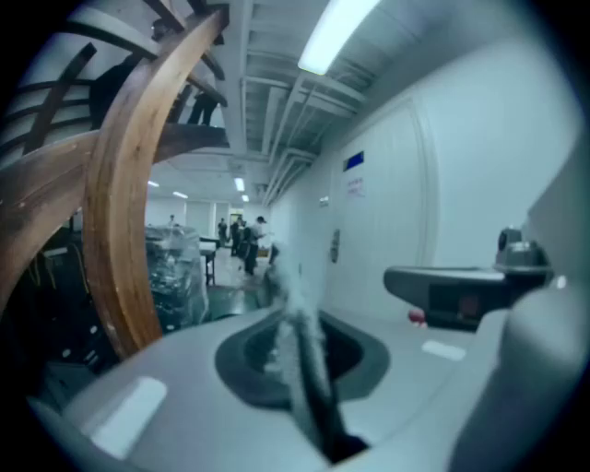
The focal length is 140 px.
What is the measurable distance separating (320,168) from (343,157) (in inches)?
22.20

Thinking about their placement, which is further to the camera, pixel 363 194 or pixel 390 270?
pixel 363 194

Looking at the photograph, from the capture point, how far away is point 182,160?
2.451 meters

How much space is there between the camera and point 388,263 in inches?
30.81

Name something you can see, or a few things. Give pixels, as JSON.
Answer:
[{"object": "fuzzy bag", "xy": [285, 280]}]

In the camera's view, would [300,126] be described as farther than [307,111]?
Yes

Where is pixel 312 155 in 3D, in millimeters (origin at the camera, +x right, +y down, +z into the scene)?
(234, -1199, 1869)

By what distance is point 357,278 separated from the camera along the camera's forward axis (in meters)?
1.049

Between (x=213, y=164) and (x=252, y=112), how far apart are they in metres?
2.040

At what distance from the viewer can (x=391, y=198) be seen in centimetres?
77.9

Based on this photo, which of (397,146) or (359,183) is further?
(359,183)

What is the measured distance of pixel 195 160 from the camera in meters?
2.554

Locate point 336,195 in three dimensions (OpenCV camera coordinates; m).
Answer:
(0.420, -0.421, 1.371)

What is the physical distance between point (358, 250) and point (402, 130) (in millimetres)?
928

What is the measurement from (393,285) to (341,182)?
54.29 inches

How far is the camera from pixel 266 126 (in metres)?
1.356

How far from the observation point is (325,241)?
157.4cm

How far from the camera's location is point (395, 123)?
67.2 cm
